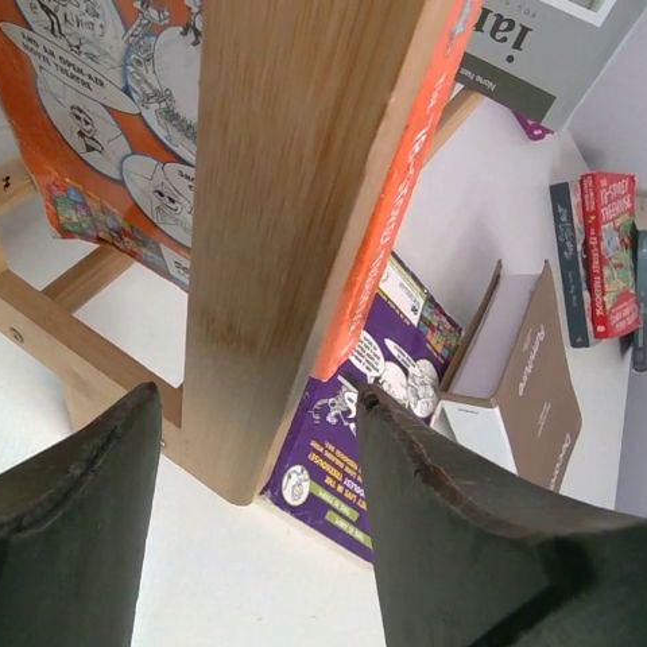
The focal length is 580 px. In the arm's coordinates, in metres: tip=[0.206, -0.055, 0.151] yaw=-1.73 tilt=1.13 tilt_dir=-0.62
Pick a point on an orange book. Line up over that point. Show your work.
Orange book: pixel (95, 121)
Where the gripper would land: (258, 394)
Error right in the image ~ -0.027 m
Error up in the image ~ 0.077 m
Image right, in the arm's axes = (cos(yaw), sin(yaw)) = (cos(-1.73), sin(-1.73)) = (-0.159, -0.987)
Image up, in the arm's axes = (-sin(yaw), cos(yaw)) = (0.987, -0.159)
Move = error right * image right + error up * image up = -0.027 * (-0.159, -0.987) + 0.077 * (0.987, -0.159) = (0.080, 0.014) m
Goal = tip + move = (0.206, -0.055) + (0.080, 0.014) = (0.286, -0.041) m
Distance to move = sqrt(0.080**2 + 0.014**2) = 0.081 m
Lined up before moving (within 0.02 m)? 0.081 >= 0.02, so no
